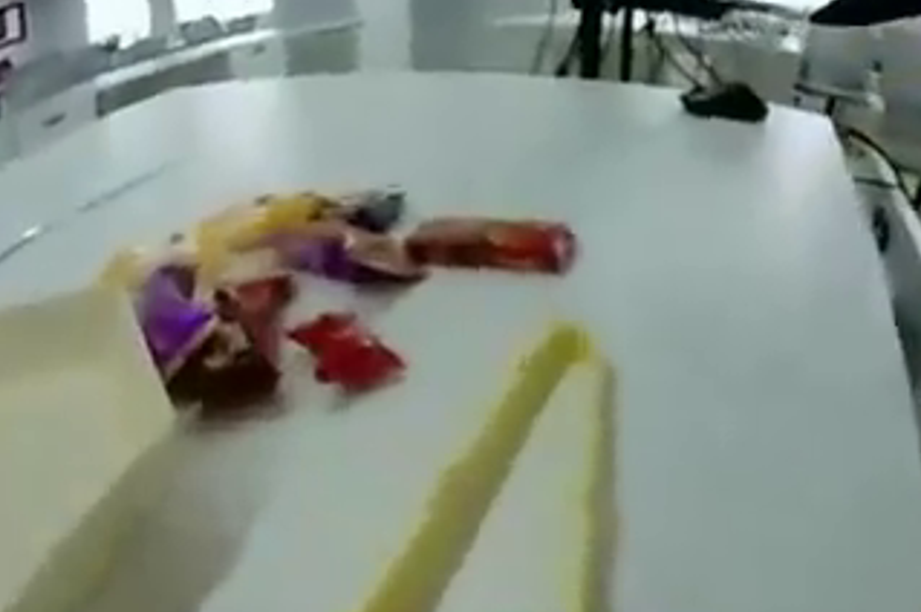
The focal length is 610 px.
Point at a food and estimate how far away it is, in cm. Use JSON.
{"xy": [509, 243], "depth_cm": 26.5}
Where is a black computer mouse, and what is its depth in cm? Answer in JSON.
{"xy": [734, 99], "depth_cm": 56.2}
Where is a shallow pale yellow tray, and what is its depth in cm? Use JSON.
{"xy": [27, 417], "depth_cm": 16.5}
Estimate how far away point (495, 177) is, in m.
0.375
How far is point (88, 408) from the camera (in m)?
0.170
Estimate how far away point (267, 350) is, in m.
0.202
